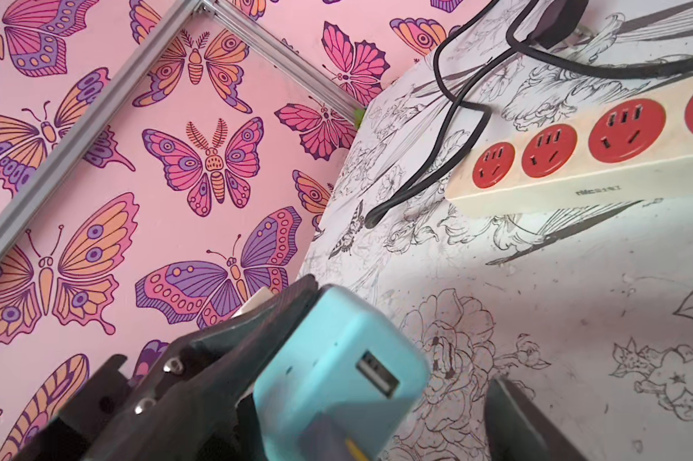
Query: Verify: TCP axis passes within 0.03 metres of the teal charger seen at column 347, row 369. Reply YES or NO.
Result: YES
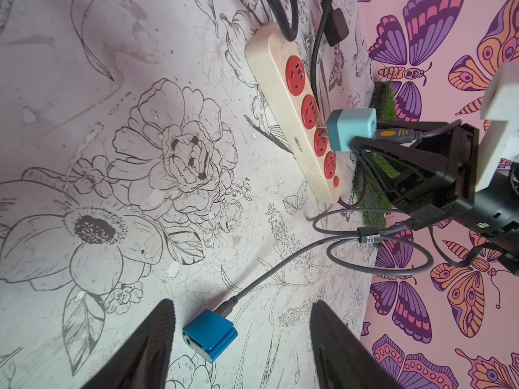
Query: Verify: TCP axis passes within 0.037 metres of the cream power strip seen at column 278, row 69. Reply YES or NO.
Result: NO
